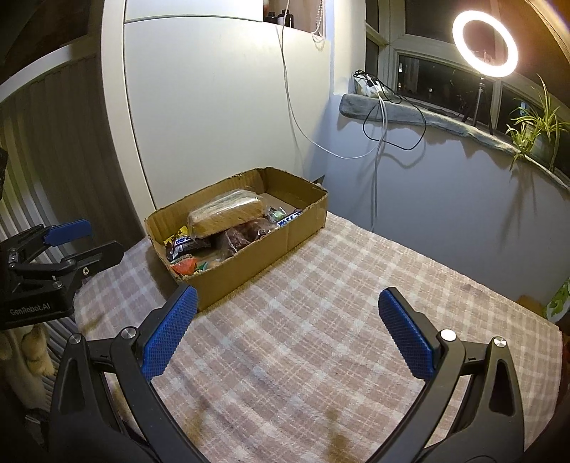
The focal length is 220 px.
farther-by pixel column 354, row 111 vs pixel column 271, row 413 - 482 mm
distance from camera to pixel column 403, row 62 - 938 mm
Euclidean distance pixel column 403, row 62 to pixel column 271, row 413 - 1609 mm
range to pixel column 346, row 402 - 156 mm
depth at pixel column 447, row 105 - 897 mm
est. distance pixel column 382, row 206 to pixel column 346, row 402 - 693 mm
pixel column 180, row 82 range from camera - 295 mm
